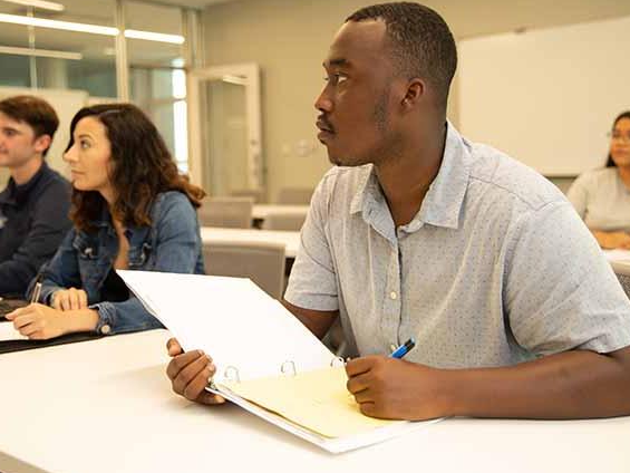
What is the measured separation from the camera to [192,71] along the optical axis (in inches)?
329

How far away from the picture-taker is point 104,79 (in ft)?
25.0

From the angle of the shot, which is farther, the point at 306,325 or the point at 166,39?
the point at 166,39

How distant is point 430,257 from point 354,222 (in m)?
0.20

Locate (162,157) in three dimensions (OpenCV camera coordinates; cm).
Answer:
(-46, -24, 217)

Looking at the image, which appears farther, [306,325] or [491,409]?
[306,325]

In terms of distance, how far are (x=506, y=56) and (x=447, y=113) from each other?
5.33 m

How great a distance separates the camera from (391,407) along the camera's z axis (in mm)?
949

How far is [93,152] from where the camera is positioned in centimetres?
211

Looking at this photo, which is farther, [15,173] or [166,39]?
[166,39]

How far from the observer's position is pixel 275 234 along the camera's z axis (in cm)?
358

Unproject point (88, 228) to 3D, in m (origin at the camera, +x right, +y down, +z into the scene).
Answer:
(-0.68, -0.03, 2.14)

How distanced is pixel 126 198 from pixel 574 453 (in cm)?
151

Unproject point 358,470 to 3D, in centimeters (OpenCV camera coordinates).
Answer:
(5, 27, 83)

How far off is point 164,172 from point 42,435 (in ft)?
4.12

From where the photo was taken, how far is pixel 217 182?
8.66 meters

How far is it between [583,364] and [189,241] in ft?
4.07

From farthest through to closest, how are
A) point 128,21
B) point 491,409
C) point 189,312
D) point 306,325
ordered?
1. point 128,21
2. point 306,325
3. point 189,312
4. point 491,409

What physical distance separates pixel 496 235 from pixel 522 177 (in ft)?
0.35

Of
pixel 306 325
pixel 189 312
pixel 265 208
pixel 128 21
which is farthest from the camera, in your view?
pixel 128 21

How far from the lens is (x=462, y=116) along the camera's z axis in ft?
21.7

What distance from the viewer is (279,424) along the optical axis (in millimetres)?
941

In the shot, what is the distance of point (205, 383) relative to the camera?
3.47ft
